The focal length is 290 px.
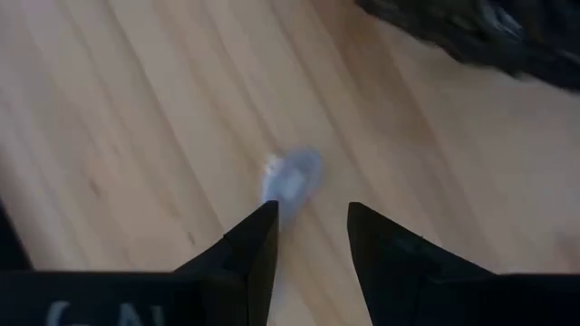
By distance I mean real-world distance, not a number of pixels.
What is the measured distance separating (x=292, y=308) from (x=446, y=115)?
5.95 inches

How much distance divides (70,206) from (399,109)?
0.222 metres

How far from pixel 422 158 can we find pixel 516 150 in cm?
5.4

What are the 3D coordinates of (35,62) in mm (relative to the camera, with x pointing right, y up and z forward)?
(-173, 70, 196)

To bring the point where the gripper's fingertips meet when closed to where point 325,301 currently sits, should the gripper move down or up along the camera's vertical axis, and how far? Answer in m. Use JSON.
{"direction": "down", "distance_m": 0.065}

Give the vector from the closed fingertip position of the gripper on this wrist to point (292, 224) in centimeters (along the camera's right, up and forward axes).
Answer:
(-1.0, -1.7, 7.3)

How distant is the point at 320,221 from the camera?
0.181m

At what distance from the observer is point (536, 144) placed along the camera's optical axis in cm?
17.1

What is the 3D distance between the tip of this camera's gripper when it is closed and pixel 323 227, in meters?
0.074

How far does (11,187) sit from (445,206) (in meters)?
0.283

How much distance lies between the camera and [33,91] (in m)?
0.196

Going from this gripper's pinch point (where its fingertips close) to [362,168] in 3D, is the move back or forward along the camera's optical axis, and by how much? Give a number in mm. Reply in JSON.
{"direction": "forward", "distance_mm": 69}

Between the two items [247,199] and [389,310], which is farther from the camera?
[247,199]

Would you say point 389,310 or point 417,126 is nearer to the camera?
point 389,310

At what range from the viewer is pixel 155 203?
18.9 centimetres

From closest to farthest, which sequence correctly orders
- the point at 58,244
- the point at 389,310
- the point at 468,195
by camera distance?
the point at 389,310
the point at 468,195
the point at 58,244

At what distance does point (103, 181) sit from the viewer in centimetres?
19.2

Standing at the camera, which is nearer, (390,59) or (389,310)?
(389,310)

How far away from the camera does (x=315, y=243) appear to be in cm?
18.1

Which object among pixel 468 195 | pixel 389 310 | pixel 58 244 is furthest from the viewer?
pixel 58 244

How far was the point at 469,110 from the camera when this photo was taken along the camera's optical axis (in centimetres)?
17.4

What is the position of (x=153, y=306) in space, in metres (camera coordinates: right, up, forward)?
(-0.017, -0.017, 0.035)

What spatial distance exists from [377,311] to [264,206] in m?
0.046

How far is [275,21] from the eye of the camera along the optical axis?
18.3cm

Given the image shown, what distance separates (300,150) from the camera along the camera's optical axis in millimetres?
182

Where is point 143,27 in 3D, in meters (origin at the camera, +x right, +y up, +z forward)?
(-0.097, 0.090, 0.189)

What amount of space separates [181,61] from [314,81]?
0.087m
